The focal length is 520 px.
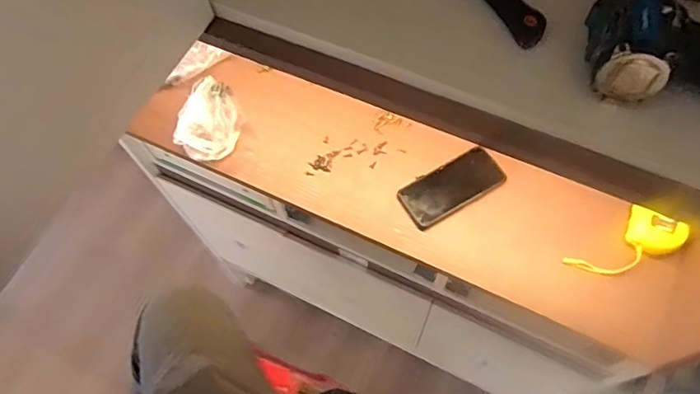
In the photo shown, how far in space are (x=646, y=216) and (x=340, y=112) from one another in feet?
1.732

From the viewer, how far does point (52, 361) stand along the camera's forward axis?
2008 mm

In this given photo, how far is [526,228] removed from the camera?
81.7 centimetres

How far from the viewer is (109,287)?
2100 mm

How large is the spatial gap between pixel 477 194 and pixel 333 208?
0.234 meters

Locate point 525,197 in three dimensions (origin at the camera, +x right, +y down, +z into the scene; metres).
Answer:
(0.282, 0.001, 0.831)

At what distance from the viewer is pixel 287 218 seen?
1036 mm

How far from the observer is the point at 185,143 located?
0.885m

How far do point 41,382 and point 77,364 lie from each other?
12.9 centimetres

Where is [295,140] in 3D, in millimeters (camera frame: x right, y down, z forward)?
(-97, -100, 917)

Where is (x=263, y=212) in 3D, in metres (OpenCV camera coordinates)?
(-0.176, 0.031, 1.047)

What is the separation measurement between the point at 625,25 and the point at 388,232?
0.488 meters

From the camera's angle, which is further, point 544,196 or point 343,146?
point 343,146

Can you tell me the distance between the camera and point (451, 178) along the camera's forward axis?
0.846m

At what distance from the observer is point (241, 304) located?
1.968 meters

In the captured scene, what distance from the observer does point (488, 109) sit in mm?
462

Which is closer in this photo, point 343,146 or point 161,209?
point 343,146

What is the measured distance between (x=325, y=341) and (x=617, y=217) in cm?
125.4

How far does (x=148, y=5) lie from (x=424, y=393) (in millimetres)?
1518

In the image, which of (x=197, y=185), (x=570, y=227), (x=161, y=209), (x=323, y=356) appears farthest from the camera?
(x=161, y=209)

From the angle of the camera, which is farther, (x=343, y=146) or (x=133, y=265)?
(x=133, y=265)

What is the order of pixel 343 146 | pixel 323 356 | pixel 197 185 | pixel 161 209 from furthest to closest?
pixel 161 209 → pixel 323 356 → pixel 197 185 → pixel 343 146

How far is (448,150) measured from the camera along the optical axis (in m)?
0.867
